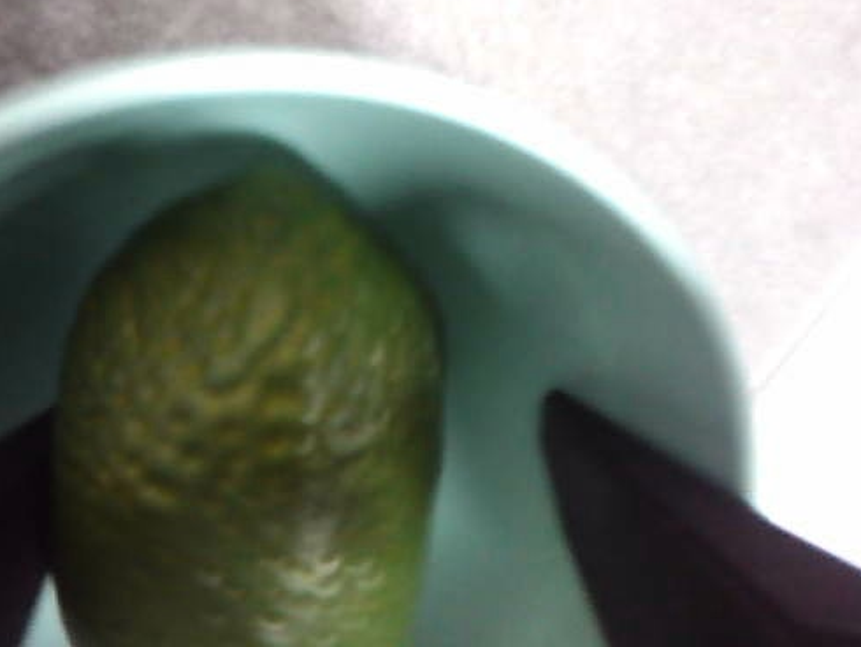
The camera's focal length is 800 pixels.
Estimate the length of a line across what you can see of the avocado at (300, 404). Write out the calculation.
Real span ≈ 4.7 cm
Edge pixels: (57, 404), (440, 404)
Span in the image = 440 - 57 = 383 px
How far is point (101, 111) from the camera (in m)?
0.12
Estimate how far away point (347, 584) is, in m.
0.09
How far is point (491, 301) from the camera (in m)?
0.13
